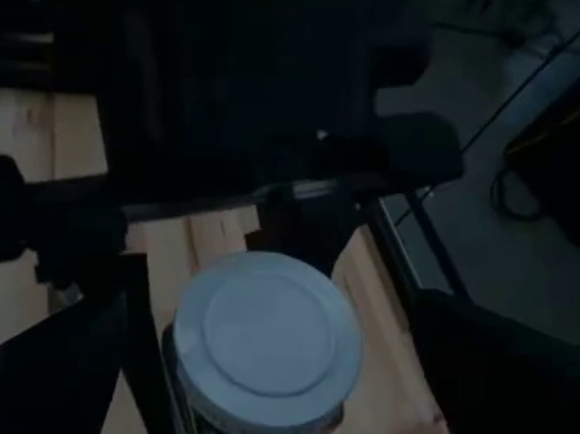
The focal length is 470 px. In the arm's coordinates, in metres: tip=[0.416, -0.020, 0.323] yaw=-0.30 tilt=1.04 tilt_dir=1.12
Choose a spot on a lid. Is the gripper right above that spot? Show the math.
Lid: at (267, 342)
Going straight down, the gripper lands at: (266, 320)
Gap right in the image ~ 0.000 m
Gap up in the image ~ -0.006 m
Image right, in the arm's axes = (cos(yaw), sin(yaw)) = (cos(-0.30), sin(-0.30)) = (0.955, -0.296)
Image up, in the arm's axes = (-sin(yaw), cos(yaw)) = (0.296, 0.955)
Move = gap right * image right + gap up * image up = 0.000 * (0.955, -0.296) + (-0.006) * (0.296, 0.955) = (-0.002, -0.006) m
Target = tip + move = (0.416, -0.020) + (-0.002, -0.006) = (0.414, -0.026) m
Distance to move = sqrt((-0.002)**2 + (-0.006)**2) = 0.006 m
Lined up (within 0.02 m)? 0.006 < 0.02, so yes
